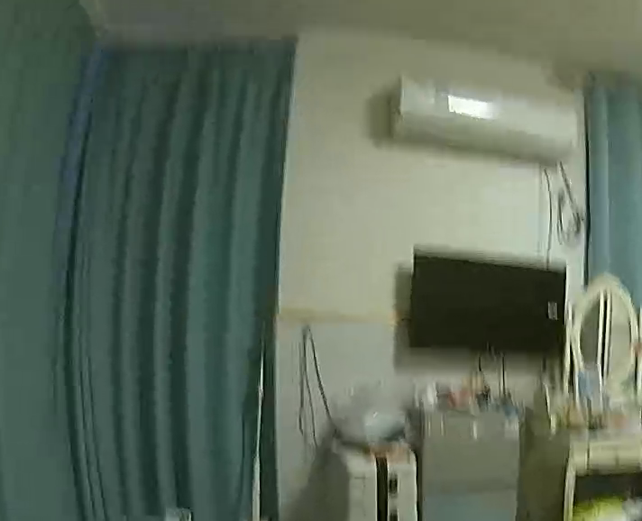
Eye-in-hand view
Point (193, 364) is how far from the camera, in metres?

2.257 metres

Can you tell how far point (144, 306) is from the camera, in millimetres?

2302 millimetres

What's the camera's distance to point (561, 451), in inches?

77.0 inches

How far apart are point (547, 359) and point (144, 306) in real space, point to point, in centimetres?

180.2 centimetres

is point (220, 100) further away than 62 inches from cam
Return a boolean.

True

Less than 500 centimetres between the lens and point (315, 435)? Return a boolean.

True

